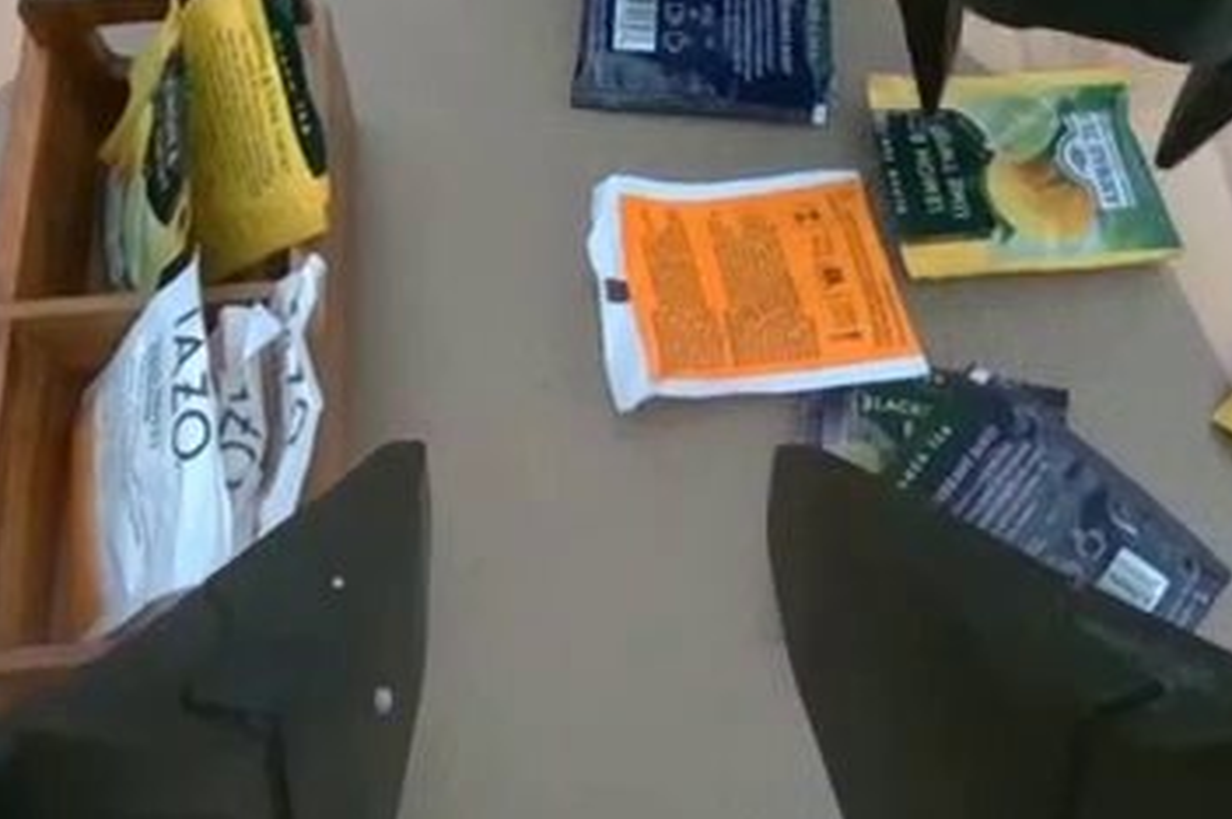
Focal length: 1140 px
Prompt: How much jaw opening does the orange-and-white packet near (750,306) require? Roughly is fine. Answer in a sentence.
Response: The real width of the orange-and-white packet near (750,306) is roughly 76 millimeters.

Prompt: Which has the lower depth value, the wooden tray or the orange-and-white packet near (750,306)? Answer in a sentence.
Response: Depth-wise, of the wooden tray and the orange-and-white packet near (750,306), the nearer is the wooden tray.

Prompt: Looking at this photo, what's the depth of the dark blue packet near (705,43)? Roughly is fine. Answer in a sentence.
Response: By my estimate, the dark blue packet near (705,43) is 336 millimeters from the camera.

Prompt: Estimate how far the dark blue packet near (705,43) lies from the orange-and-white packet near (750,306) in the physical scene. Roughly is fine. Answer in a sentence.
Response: The distance from the orange-and-white packet near (750,306) to the dark blue packet near (705,43) is 87 millimeters.

